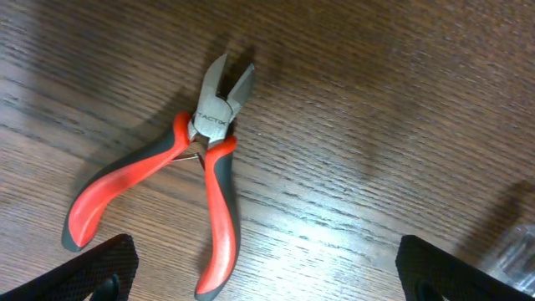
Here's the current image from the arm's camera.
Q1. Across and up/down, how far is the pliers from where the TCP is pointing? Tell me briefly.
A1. 5 centimeters to the left and 2 centimeters up.

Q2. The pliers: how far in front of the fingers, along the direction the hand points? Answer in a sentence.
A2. The pliers are 2 centimeters ahead.

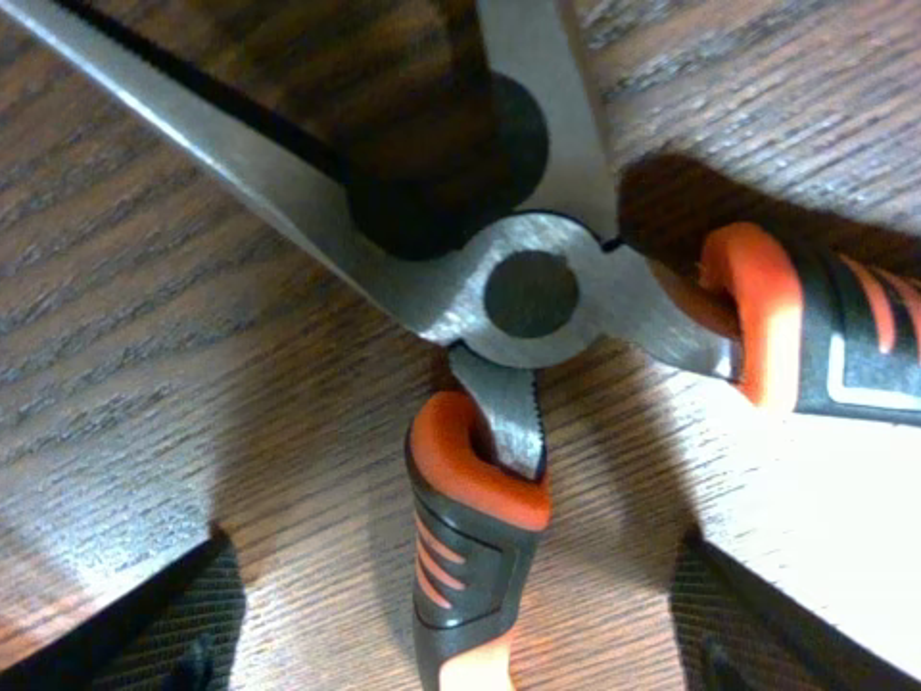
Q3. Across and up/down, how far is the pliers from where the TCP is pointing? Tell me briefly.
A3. 4 centimeters to the right and 5 centimeters up.

